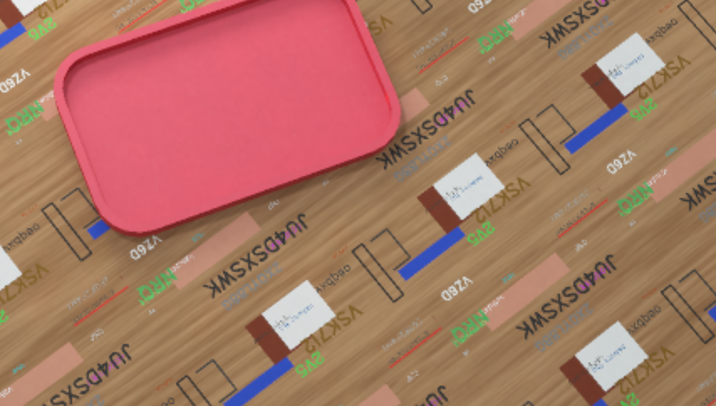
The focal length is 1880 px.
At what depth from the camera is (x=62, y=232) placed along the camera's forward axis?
134.9 centimetres

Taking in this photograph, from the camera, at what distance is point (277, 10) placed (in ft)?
4.646

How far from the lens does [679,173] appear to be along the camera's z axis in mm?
1417

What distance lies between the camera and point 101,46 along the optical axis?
1.381 m

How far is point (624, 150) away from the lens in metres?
1.417

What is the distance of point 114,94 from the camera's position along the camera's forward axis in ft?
4.533

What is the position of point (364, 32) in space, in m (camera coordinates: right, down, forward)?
(0.005, -0.127, 1.408)

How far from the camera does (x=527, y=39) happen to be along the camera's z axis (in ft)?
4.709

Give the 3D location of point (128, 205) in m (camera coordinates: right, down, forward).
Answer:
(-0.167, 0.002, 1.357)

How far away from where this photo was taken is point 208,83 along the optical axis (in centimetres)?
139.3
